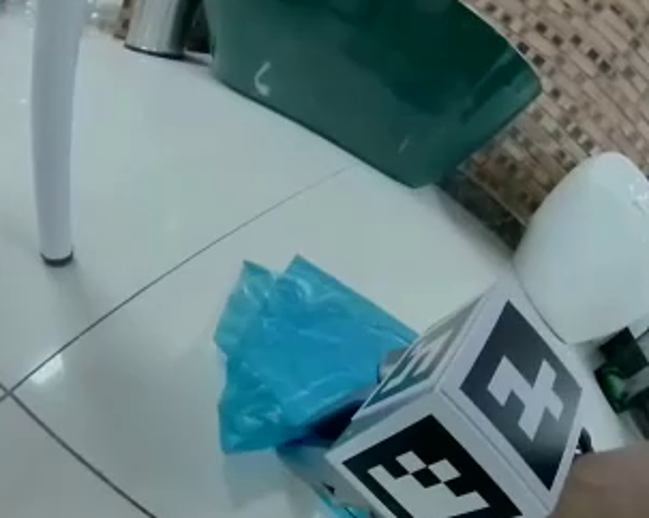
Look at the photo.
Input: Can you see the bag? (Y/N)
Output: Y
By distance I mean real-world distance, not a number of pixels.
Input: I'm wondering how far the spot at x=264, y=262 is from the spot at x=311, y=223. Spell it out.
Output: seventeen centimetres
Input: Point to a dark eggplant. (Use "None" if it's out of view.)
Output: None
